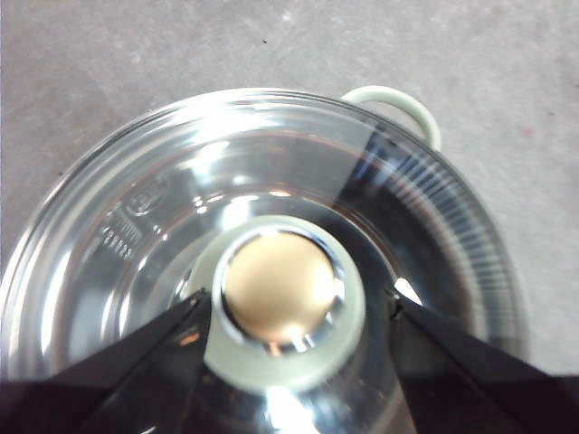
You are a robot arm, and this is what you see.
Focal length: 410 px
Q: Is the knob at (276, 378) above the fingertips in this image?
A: No.
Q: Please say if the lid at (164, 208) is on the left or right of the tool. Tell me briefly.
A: Easy: left.
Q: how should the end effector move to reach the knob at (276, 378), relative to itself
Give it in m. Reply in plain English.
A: 0.007 m to the left, 0.038 m down and 0.007 m forward from the fingertips.
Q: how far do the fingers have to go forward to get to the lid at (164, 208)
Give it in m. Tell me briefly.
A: The lid at (164, 208): 0.109 m.
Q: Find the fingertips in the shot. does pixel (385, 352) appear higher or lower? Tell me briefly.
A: Pixel (385, 352) is lower in the shot.
